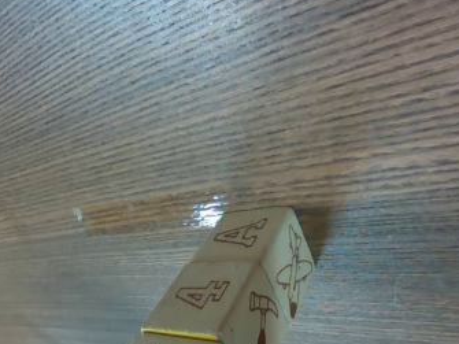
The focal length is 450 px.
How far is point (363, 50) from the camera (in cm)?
11.4
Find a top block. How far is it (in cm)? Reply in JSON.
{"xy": [255, 235], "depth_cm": 14.9}
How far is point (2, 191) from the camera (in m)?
0.243
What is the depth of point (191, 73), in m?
0.141
